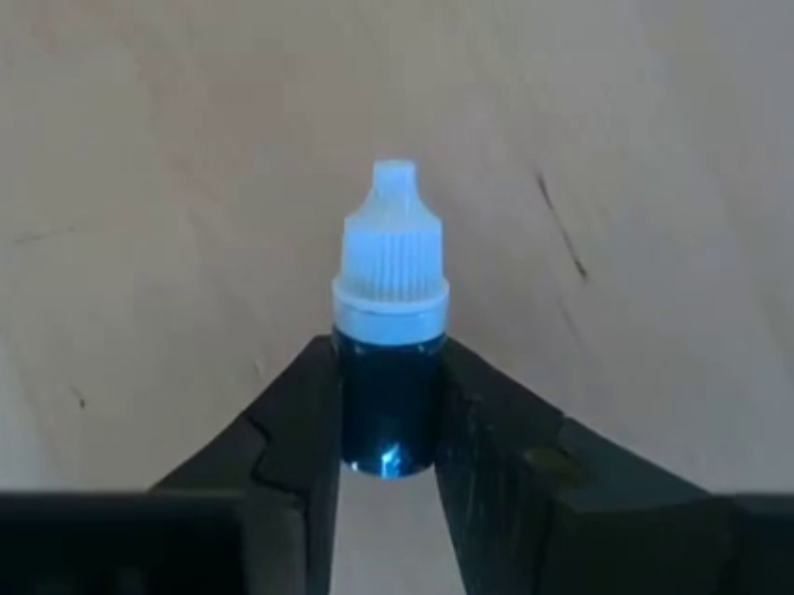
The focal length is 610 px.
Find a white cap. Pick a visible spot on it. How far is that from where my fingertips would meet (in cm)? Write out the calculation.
Where the fingertips would meet: pixel (371, 372), depth ~ 10.9 cm
White cap: pixel (392, 287), depth ~ 8.9 cm
Ahead = object depth - fingertip depth = 8.9 - 10.9 = -2.0 cm
Right of the fingertips ~ 0.1 cm
Down from the fingertips ~ -1.6 cm
Total distance = sqrt(ahead**2 + right**2 + down**2) = sqrt((-2.0)**2 + 0.1**2 + (-1.6)**2) = 2.6 cm
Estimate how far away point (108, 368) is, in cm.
12.0
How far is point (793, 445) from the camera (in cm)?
10.5
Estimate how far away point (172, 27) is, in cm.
11.7
